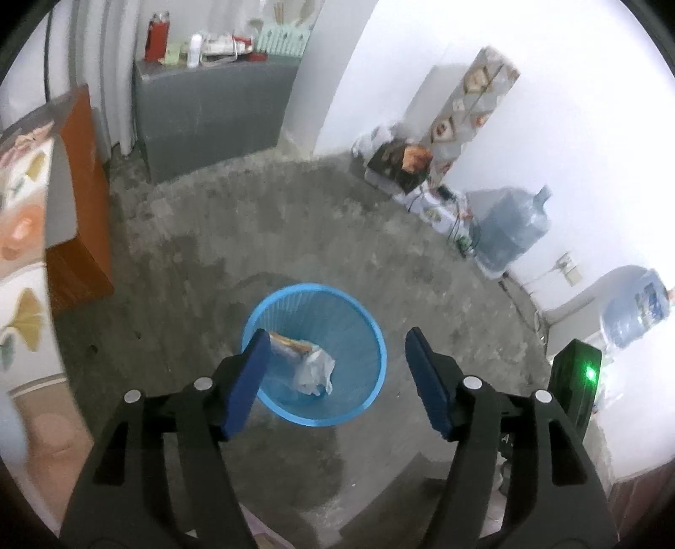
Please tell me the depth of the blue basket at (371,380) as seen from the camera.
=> 0.438 m
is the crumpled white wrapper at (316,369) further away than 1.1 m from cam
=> no
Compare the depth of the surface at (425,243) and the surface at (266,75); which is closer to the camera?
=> the surface at (266,75)
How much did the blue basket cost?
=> I can't tell that from the photo.
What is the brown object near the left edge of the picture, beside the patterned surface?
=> An open cardboard box
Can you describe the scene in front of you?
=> I'm looking down at a bare grey concrete floor in a room with white walls, with a round blue basket between my gripper's fingers. Large water bottles and assorted clutter sit along the wall on the right, and a grey ledge with small items on it is at the top. A brown box and a patterned surface are on the left.
